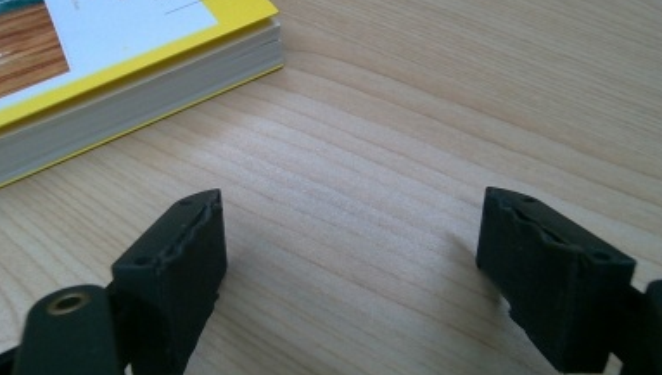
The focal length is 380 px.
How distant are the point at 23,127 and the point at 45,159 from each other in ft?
0.047

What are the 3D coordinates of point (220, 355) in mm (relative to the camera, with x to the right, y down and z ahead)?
(-28, 42, 93)

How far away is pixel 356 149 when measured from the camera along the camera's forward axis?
0.125m

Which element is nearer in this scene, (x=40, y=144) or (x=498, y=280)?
(x=498, y=280)

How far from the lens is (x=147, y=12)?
12.7 cm

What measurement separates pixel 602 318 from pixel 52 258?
13.0cm

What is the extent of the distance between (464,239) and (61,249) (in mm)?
116

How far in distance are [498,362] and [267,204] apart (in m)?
0.075

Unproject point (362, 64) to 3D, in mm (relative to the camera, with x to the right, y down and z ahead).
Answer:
(12, -47, 145)

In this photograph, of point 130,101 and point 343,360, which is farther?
point 130,101

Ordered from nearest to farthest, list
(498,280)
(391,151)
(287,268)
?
(498,280)
(287,268)
(391,151)

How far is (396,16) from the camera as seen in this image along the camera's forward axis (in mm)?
159

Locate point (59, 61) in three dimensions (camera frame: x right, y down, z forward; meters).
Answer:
(-0.086, -0.040, 0.115)

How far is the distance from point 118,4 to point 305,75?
0.070m

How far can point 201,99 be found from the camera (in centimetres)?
13.4

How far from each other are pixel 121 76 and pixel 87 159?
3.0 centimetres

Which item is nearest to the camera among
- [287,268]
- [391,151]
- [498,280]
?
[498,280]

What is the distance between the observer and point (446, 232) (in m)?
0.112

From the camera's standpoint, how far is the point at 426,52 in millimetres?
149

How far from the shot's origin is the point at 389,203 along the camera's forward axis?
0.379 feet

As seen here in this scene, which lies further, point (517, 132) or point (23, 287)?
point (517, 132)

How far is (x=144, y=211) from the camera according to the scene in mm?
112

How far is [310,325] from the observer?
0.098m
